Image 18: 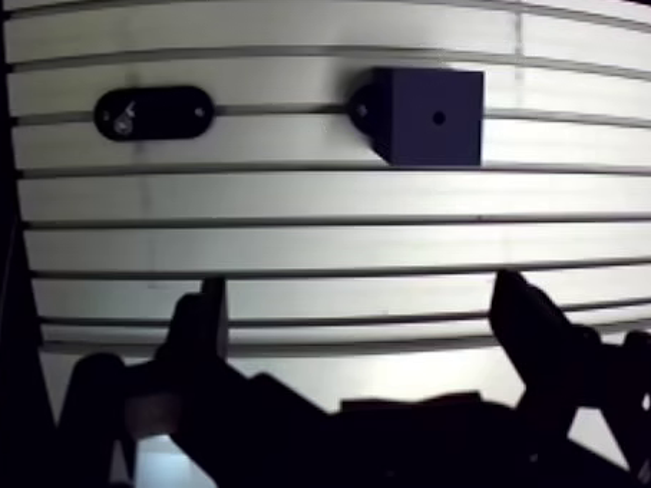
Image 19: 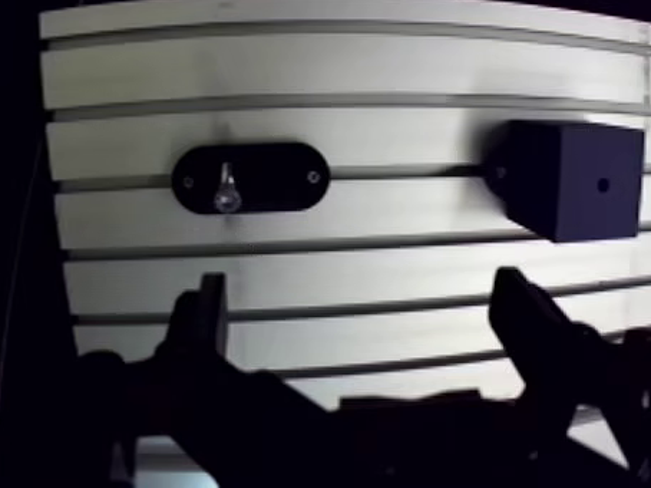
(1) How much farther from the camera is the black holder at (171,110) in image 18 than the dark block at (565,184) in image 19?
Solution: 14.5 cm
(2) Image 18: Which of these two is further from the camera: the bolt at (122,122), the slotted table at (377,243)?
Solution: the slotted table
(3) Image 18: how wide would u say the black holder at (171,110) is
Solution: roughly 4.6 cm
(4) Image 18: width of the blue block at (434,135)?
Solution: roughly 7.5 cm
